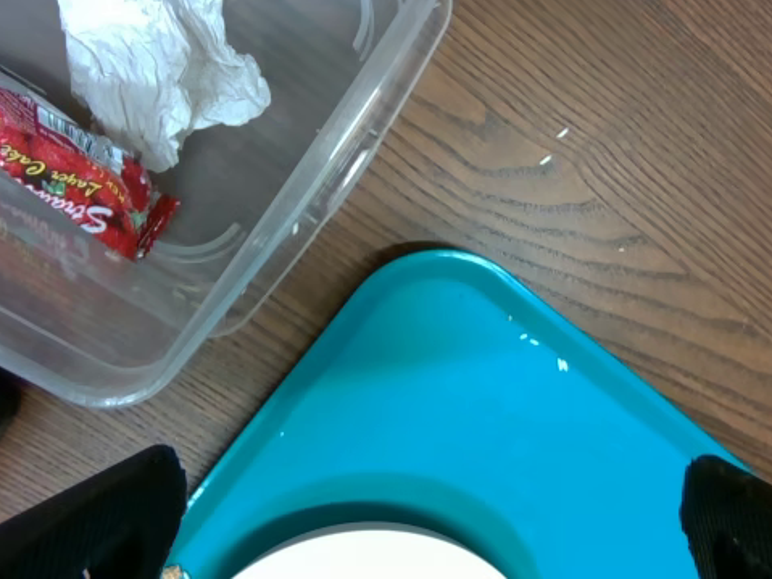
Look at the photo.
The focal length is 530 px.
What's the offset between my fingertips and the red wrapper, per axis of my own frame? I'd say 13.5 centimetres to the left, 3.1 centimetres up and 12.1 centimetres forward.
